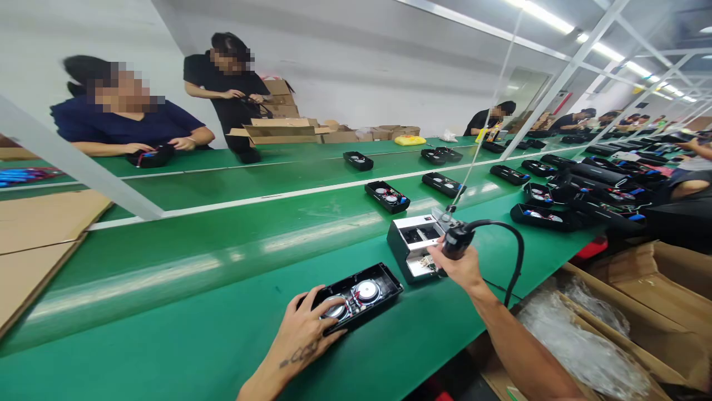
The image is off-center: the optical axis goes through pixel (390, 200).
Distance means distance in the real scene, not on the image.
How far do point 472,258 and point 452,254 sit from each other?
0.044m

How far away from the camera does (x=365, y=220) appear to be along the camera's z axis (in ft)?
2.212

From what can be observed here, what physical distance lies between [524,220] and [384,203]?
58.3 cm

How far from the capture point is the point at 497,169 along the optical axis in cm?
115.9

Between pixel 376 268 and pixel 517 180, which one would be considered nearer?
pixel 376 268

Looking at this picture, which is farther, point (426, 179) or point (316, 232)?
point (426, 179)

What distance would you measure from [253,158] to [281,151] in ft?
0.523

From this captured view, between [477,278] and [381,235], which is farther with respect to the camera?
[381,235]

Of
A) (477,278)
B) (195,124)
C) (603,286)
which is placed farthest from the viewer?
(195,124)

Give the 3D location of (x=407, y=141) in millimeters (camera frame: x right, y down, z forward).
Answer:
(143, -673, 1512)

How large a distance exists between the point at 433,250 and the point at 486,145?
1.861 metres

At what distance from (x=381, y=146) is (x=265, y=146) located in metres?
0.785

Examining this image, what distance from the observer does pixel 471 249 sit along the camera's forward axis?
1.038ft

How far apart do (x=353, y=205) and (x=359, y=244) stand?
0.788ft

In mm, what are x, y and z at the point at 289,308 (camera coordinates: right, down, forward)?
(-192, 274, 331)

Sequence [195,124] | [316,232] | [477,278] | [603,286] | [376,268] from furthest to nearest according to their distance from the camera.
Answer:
1. [195,124]
2. [603,286]
3. [316,232]
4. [376,268]
5. [477,278]

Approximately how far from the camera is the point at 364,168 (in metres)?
1.022

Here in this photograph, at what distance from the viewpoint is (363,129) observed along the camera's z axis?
3006 millimetres

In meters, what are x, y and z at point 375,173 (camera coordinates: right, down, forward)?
(-0.093, -0.212, 1.043)

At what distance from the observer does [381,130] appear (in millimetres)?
3166

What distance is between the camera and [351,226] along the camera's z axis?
25.39 inches

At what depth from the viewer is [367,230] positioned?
63.3 cm

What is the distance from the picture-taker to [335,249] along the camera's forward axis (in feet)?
1.803
